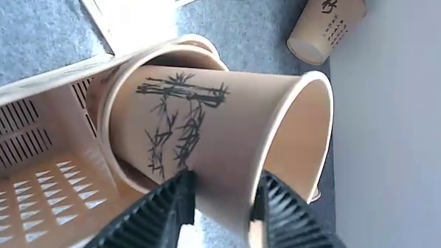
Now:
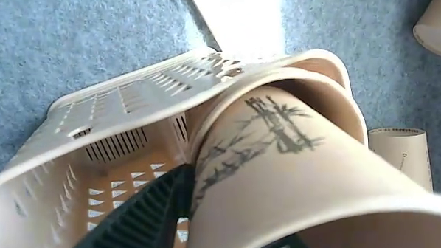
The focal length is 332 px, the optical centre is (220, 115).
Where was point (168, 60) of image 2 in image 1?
[70, 65]
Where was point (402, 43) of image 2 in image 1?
[280, 54]
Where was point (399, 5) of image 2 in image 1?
[274, 23]
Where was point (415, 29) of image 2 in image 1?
[288, 42]
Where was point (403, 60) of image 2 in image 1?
[282, 68]
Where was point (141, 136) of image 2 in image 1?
[45, 138]
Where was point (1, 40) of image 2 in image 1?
out of view
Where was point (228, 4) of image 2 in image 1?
[128, 16]
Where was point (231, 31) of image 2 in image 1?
[132, 39]
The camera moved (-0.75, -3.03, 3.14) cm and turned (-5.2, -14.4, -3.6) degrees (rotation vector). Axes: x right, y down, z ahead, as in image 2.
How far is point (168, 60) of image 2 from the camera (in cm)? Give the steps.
Match in image 1: (70, 65)
Lens distortion: small
With the camera's turn undone = (70, 65) rotated by (5.2, 14.4, 3.6) degrees = (164, 32)
Parallax in y = 32 − 60 = -28 px
Pixels from centre = 32 − 115 = -83 px
Depth = (focal length × move down − pixels from centre × move ahead) / parallax = (332 × (-3.03) − (-83) × 3.14) / (-28) = (-1005.96 − (-260.62)) / (-28) = -745.34 / (-28) = 26.6 cm
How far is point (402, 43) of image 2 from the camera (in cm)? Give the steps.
Match in image 1: (280, 54)
Lens distortion: small
With the camera's turn undone = (280, 54) rotated by (5.2, 14.4, 3.6) degrees = (380, 23)
Parallax in x = 380 − 402 = -22 px
Pixels from centre = 380 − 220 = 160 px
Depth = (focal length × move right − pixels from centre × move ahead) / parallax = (332 × (-0.75) − 160 × 3.14) / (-22) = (-249 − 502.4) / (-22) = -751.4 / (-22) = 34.2 cm
